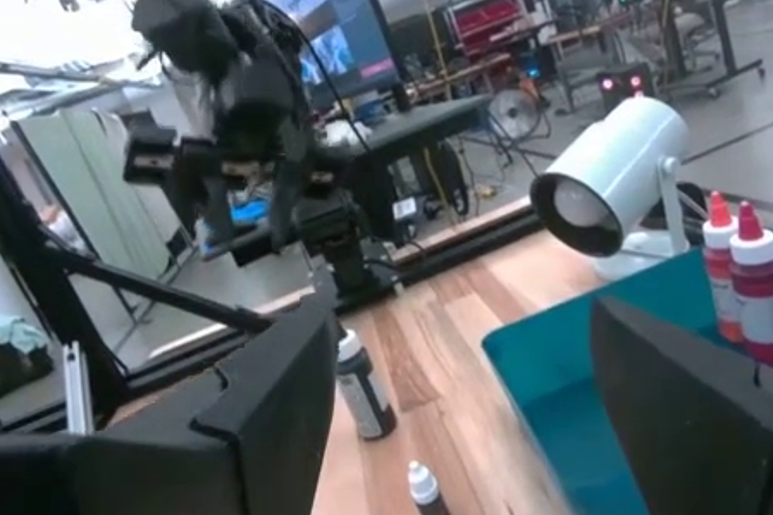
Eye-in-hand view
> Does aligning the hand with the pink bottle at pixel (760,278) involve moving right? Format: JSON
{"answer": true}
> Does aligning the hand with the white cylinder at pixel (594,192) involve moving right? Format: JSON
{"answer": true}
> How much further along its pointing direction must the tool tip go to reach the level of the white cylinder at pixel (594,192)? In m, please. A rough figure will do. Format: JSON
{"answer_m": 0.40}
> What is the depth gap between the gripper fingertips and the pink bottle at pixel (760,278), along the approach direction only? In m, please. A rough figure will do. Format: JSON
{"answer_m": 0.24}
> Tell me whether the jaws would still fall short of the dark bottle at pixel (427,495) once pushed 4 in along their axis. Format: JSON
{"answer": true}
